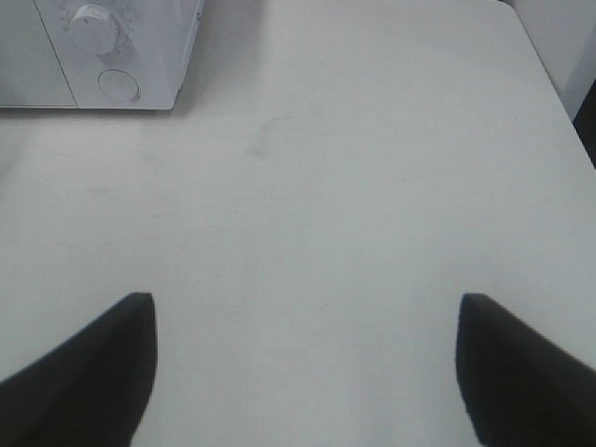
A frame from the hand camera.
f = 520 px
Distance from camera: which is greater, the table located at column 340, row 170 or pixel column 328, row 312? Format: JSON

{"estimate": "table located at column 340, row 170"}

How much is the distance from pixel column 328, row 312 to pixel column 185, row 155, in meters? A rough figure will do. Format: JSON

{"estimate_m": 0.21}

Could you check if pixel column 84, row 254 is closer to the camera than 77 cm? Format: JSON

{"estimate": true}

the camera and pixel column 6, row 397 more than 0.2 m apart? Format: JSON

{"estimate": false}

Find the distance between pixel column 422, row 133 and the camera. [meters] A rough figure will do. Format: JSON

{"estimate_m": 0.52}

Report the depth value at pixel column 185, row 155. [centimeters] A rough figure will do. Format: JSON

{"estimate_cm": 50}

